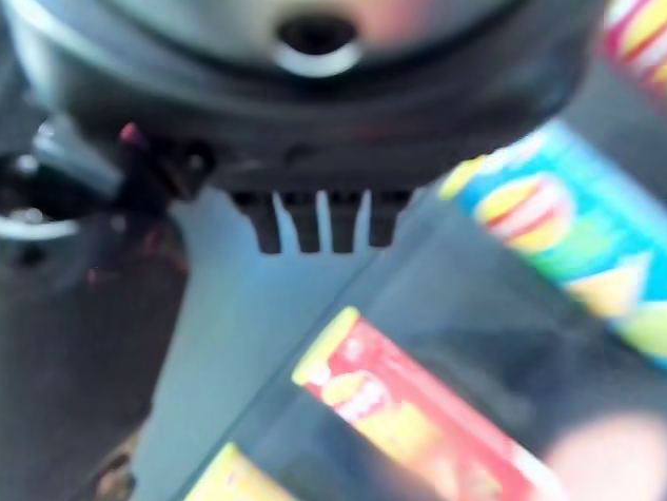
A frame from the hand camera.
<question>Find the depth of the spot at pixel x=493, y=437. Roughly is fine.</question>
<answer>8 inches</answer>
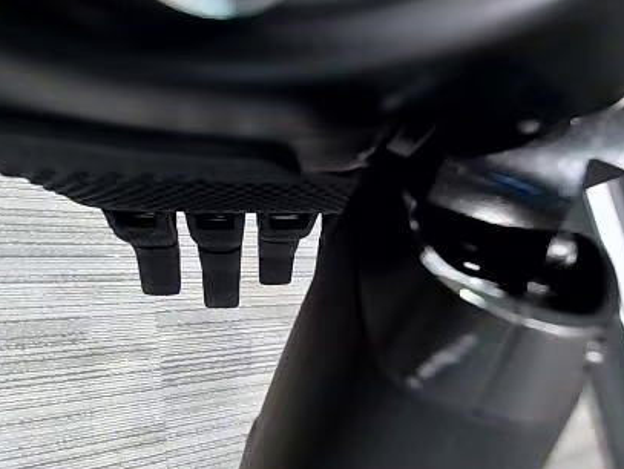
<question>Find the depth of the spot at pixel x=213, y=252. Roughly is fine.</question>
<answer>6 inches</answer>
